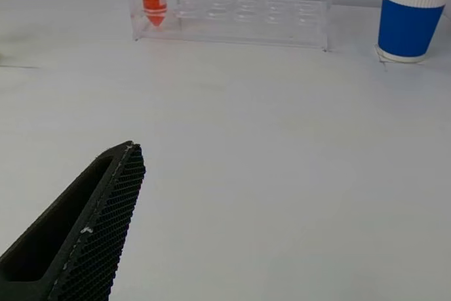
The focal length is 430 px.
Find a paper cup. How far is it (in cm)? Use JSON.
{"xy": [414, 1], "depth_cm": 45.0}
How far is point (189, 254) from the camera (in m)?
0.267
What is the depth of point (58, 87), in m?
0.416
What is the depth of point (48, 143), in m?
0.346
